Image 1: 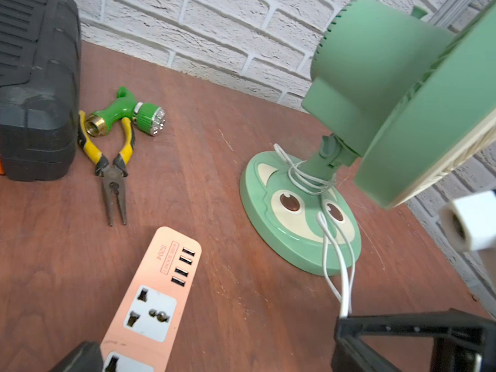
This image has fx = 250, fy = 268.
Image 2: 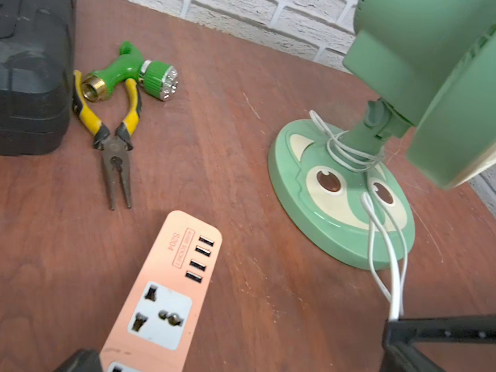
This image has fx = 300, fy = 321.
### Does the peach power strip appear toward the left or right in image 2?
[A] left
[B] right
A

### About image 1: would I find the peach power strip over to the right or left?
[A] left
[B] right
A

